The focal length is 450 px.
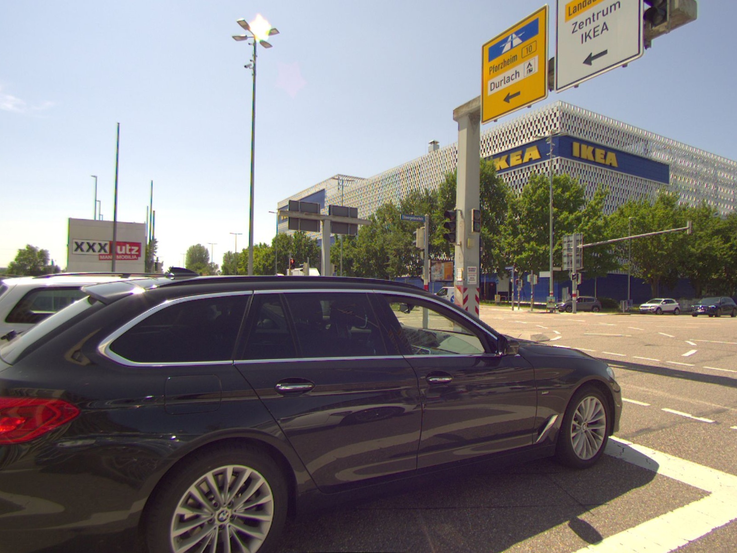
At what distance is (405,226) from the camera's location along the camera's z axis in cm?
7626

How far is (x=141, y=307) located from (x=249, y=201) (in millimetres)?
21848

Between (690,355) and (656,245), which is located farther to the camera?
(656,245)

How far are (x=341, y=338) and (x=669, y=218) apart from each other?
191 feet

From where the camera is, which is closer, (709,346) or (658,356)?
(658,356)

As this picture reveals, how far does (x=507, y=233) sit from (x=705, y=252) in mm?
24533

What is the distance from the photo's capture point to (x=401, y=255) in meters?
72.0

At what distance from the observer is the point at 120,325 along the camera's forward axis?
2128 mm

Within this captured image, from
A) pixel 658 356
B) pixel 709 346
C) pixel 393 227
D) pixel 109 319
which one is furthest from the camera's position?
pixel 393 227

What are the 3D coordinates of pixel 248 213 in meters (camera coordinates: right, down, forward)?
(-6.13, -3.10, 23.07)

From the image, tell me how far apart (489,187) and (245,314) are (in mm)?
63838

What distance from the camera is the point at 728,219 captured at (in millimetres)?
59473

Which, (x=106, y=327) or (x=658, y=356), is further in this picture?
(x=658, y=356)

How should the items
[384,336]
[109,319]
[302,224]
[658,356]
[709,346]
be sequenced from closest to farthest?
[109,319] → [384,336] → [658,356] → [709,346] → [302,224]

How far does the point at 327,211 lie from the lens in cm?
2892

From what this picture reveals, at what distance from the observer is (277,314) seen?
104 inches

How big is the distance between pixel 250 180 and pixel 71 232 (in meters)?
17.5

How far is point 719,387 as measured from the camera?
6.61 m

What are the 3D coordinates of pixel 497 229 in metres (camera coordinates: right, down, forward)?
(17.92, -6.29, 63.52)

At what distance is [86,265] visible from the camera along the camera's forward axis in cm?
3212

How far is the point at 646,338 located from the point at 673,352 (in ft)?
10.2

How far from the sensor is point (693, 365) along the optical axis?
8.44m

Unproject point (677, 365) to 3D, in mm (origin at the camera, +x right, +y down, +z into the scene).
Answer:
(5614, 1555, 8398)
